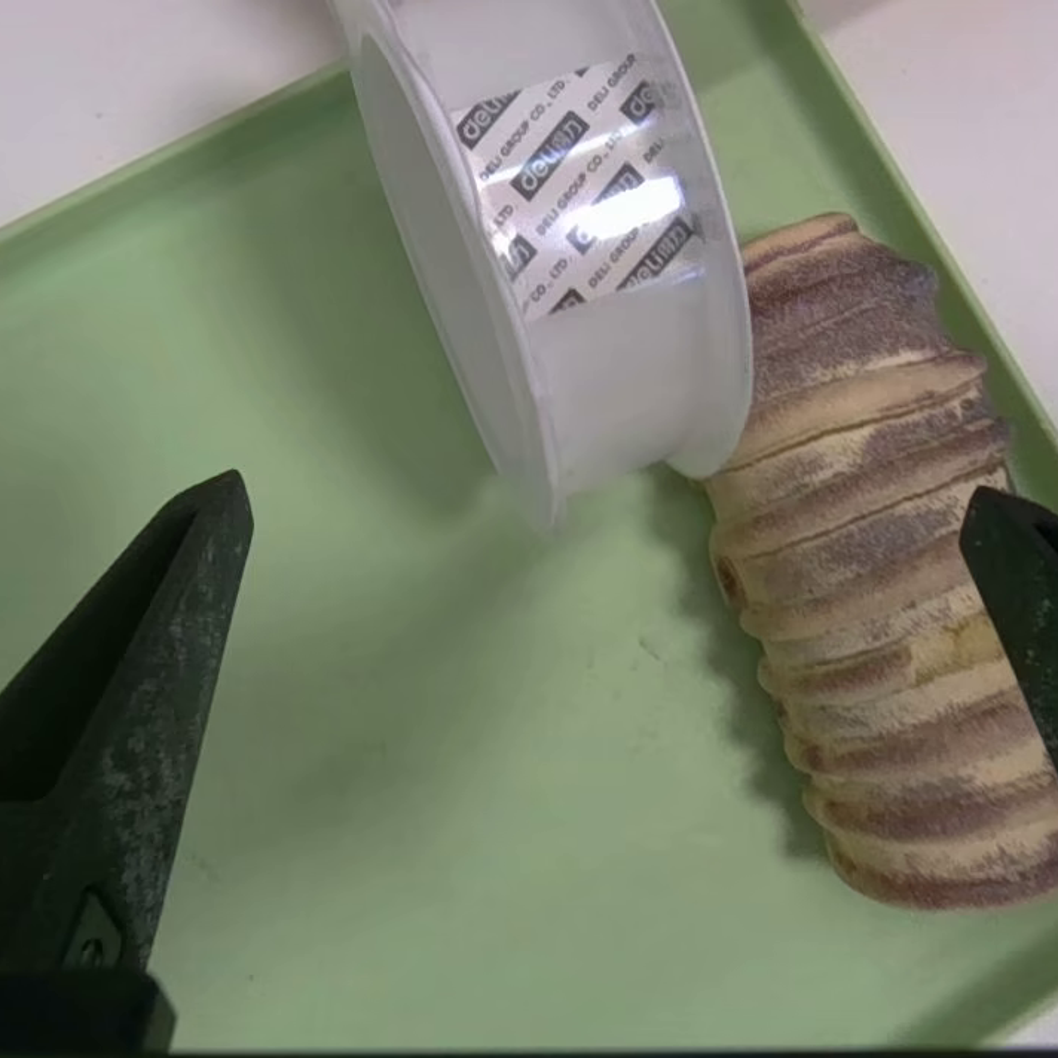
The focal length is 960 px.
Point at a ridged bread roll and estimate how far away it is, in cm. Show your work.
Position in the image: (871, 595)
Endpoints: (805, 222), (940, 909)
Size in pixels = sqrt((940 - 805)**2 + (909 - 222)**2) = 700 px
Physical size ~ 14.5 cm
Distance = focal length * physical size / size in pixels = 960 * 14.5 / 700 = 19.9 cm
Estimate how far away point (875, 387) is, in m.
0.192
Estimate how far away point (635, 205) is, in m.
0.135
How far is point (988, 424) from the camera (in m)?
0.200
